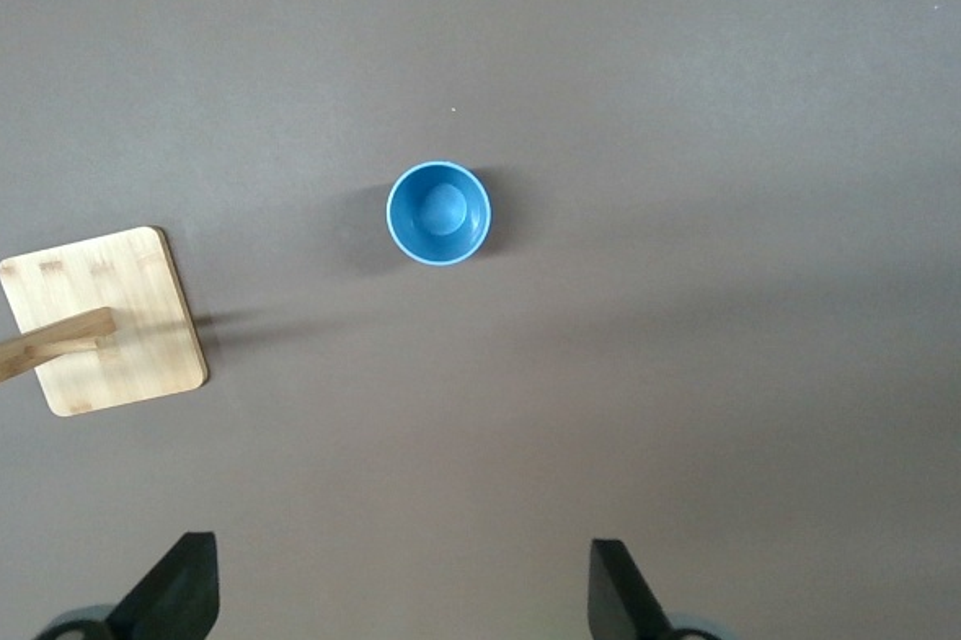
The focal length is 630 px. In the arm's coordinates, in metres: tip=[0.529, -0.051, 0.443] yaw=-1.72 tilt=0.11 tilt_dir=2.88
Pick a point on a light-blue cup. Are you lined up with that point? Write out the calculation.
Light-blue cup: at (436, 201)
Spot straight below the gripper: (438, 309)
Offset right in the picture ≈ 0.001 m
Offset up in the picture ≈ 0.100 m
Picture right, in the arm's axes = (cos(yaw), sin(yaw)) = (cos(-1.72), sin(-1.72)) = (-0.149, -0.989)
Picture up, in the arm's axes = (-sin(yaw), cos(yaw)) = (0.989, -0.149)
Move = offset right * picture right + offset up * picture up = 0.001 * (-0.149, -0.989) + 0.100 * (0.989, -0.149) = (0.099, -0.016) m
Goal = tip + move = (0.529, -0.051) + (0.099, -0.016) = (0.628, -0.067) m
Length of the move = sqrt(0.099^2 + (-0.016)^2) = 0.100 m
Lined up (within 0.02 m)? 0.100 >= 0.02, so no
